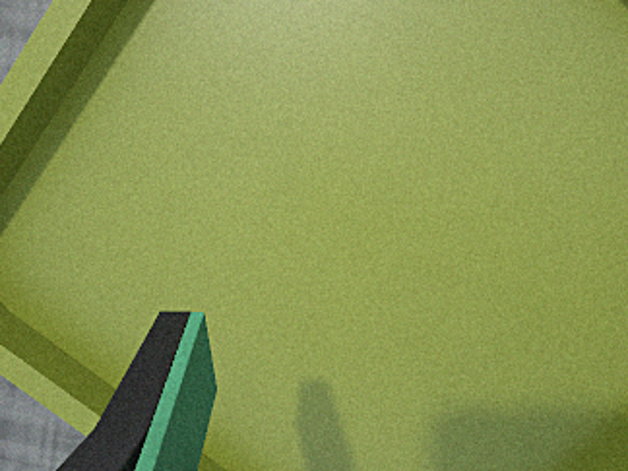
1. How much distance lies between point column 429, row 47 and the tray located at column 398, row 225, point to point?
Around 4.5 centimetres.
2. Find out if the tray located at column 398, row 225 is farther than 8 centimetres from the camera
yes
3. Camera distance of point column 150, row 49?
The camera is 16.0 centimetres from point column 150, row 49.
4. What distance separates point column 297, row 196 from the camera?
Looks like 16.0 centimetres.
